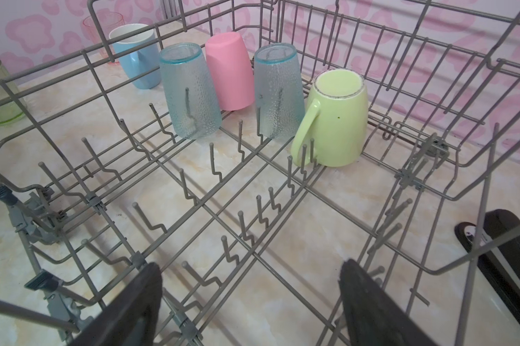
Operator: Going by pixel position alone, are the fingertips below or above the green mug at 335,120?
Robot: below
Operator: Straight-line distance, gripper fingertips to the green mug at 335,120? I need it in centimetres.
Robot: 23.0 centimetres
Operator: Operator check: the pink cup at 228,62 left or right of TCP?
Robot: left
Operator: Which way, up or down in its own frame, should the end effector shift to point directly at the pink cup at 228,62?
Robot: up
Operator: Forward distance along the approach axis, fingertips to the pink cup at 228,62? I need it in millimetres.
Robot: 320 millimetres
